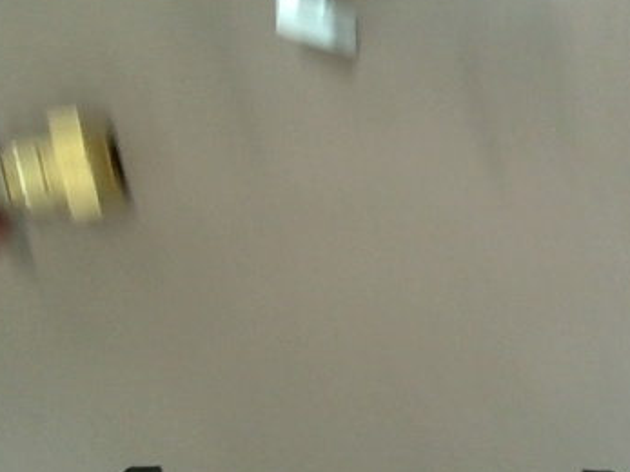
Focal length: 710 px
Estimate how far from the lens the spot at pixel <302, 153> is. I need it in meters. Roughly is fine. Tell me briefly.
The depth of the spot at pixel <302, 153> is 0.31 m.

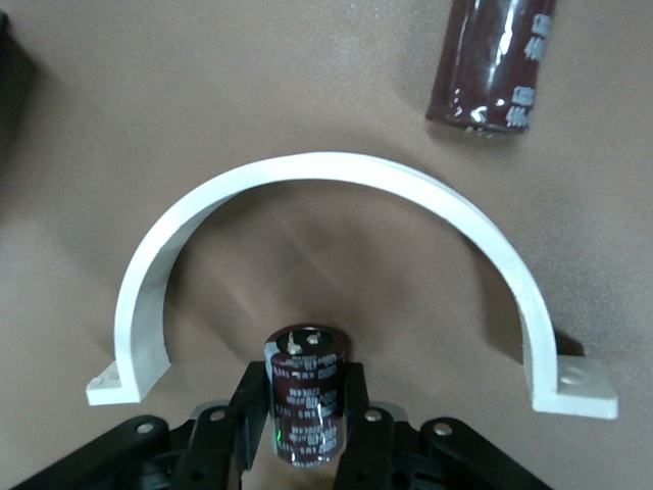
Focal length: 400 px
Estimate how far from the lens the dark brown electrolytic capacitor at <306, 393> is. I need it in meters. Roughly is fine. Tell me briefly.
The depth of the dark brown electrolytic capacitor at <306, 393> is 0.14 m.

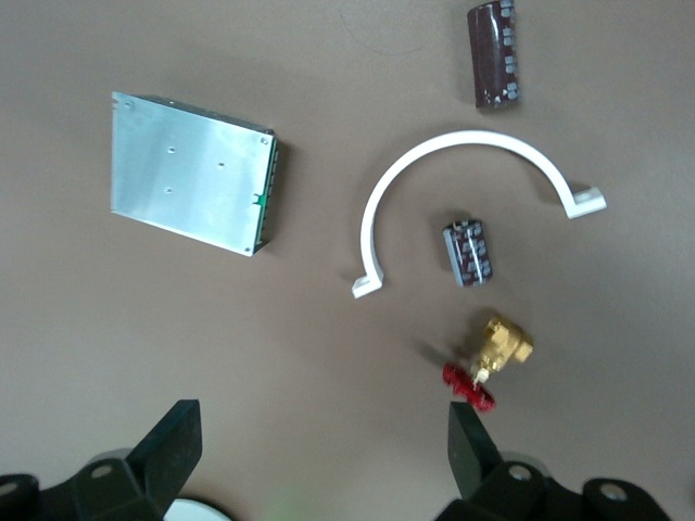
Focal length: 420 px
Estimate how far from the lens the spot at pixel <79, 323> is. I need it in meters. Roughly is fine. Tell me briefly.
The depth of the spot at pixel <79, 323> is 0.45 m.

